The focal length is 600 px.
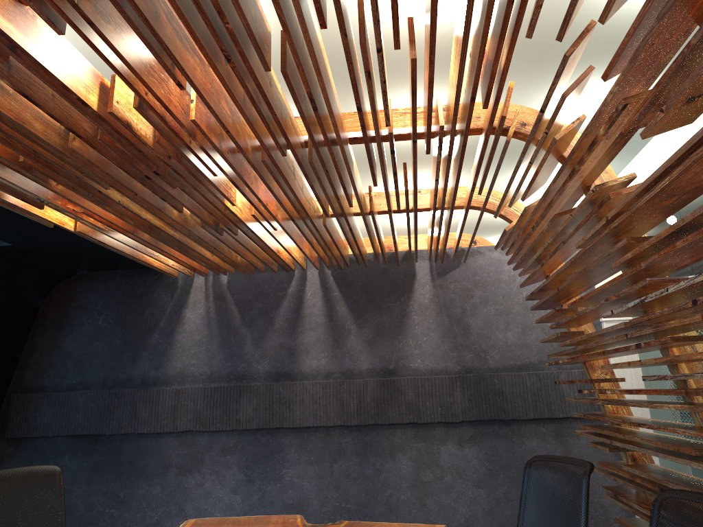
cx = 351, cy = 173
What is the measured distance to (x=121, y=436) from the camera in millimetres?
6429

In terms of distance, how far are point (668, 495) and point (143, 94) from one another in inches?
107

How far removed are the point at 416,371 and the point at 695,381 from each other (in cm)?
360

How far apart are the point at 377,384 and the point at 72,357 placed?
344 centimetres

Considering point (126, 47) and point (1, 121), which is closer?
point (126, 47)

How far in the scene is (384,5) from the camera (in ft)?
10.6

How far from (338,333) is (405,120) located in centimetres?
355

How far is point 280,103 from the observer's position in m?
3.08

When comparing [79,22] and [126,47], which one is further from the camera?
[126,47]

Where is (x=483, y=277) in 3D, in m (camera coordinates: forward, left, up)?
(6.60, -1.45, -1.14)

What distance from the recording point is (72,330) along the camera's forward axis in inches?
271

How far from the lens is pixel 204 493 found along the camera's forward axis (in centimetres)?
616

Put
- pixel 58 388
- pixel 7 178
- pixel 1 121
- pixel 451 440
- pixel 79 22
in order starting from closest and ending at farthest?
pixel 79 22, pixel 1 121, pixel 7 178, pixel 451 440, pixel 58 388

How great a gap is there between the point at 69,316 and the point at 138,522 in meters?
2.33

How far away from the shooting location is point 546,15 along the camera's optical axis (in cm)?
338

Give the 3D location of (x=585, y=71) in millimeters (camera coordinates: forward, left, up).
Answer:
(2737, -1066, 462)

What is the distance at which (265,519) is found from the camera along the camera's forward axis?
4.14 metres

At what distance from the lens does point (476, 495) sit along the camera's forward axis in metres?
5.90

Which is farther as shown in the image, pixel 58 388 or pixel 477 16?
pixel 58 388

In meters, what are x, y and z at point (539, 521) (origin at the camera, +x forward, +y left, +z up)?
(3.32, -1.04, -1.92)

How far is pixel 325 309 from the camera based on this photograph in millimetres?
6657

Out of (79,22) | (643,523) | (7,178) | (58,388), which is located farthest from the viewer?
(58,388)

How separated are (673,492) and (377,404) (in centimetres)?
426
